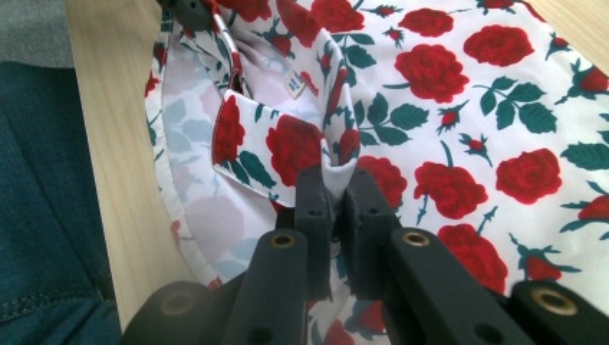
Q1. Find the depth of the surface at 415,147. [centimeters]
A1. 16.0 centimeters

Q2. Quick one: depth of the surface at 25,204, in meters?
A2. 0.217 meters

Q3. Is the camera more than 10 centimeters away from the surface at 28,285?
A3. yes

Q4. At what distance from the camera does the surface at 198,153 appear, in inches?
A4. 6.4 inches

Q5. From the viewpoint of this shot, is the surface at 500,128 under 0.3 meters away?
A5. yes

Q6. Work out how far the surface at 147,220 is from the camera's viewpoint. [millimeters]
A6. 146 millimeters

